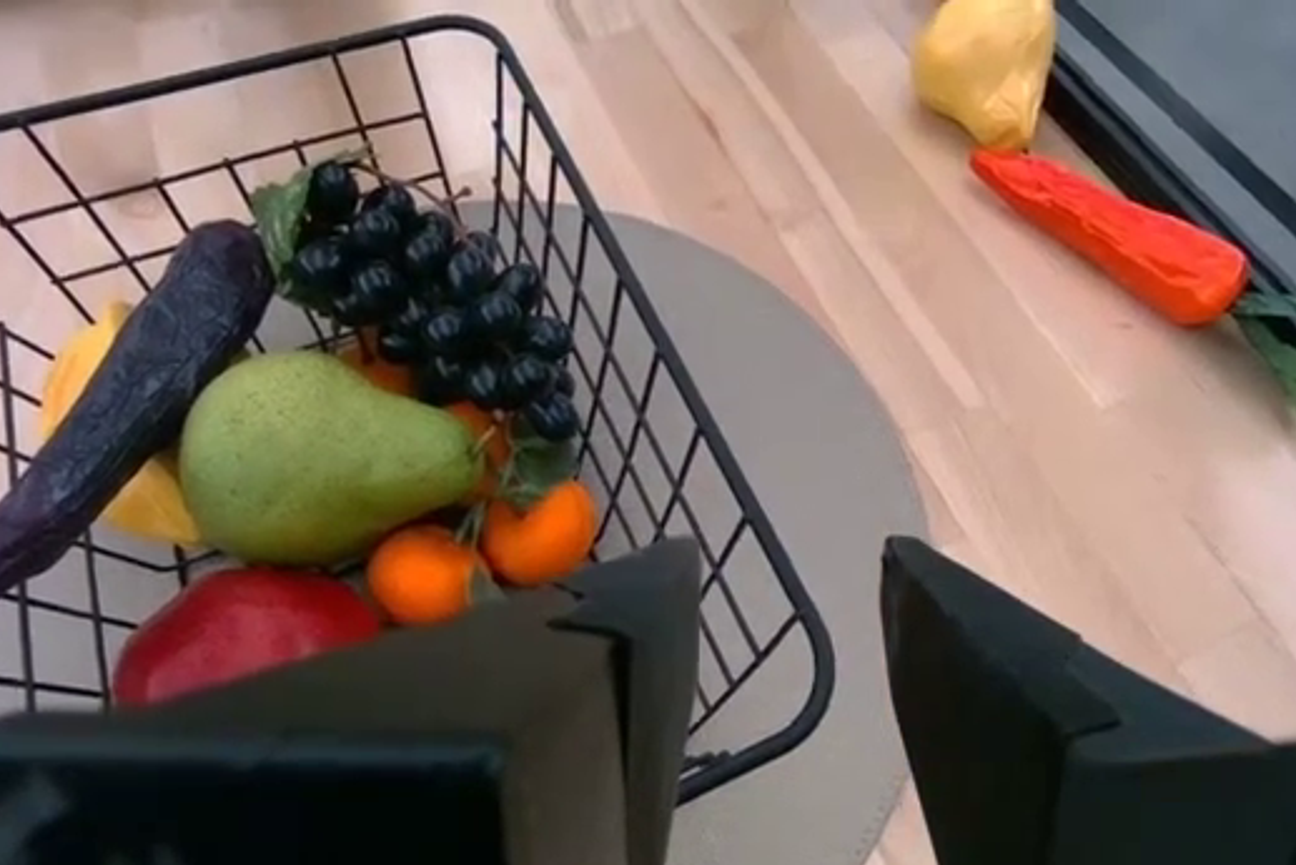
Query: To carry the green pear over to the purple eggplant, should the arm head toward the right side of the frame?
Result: no
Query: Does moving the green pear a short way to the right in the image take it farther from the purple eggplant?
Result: yes
